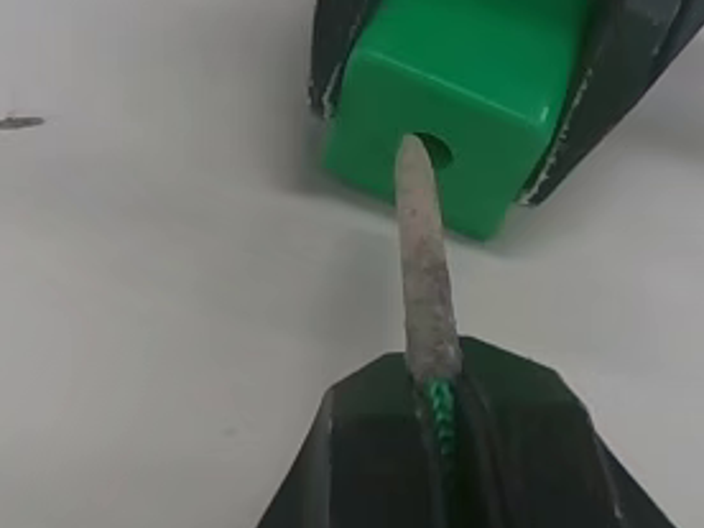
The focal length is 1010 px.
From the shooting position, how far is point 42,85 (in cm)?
15.7

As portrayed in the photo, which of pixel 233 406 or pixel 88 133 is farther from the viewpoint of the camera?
pixel 88 133

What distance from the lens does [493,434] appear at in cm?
7.5

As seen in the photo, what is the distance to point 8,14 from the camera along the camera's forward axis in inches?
6.57

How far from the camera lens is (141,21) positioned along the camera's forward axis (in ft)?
0.56

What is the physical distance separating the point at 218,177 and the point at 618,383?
2.55 inches

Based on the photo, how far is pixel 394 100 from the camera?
13.2 cm

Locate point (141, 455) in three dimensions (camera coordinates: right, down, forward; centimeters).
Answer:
(-2.6, 2.3, 12.1)

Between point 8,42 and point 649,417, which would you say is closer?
point 649,417

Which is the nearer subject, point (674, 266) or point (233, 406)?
point (233, 406)

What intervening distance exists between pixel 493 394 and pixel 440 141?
0.208 ft

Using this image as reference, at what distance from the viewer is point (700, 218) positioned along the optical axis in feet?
0.52

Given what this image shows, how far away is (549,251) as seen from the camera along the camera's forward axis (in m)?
0.15

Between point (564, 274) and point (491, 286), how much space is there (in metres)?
0.01

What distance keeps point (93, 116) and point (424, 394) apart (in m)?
0.09

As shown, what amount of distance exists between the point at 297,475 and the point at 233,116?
0.299 ft

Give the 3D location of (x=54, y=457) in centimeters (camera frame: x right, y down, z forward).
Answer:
(-3.6, 2.3, 12.0)

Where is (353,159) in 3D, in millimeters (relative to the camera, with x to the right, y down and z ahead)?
(0, -15, 144)

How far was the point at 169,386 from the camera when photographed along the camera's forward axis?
0.420 ft

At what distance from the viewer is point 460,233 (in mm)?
149

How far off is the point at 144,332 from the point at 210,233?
19 millimetres
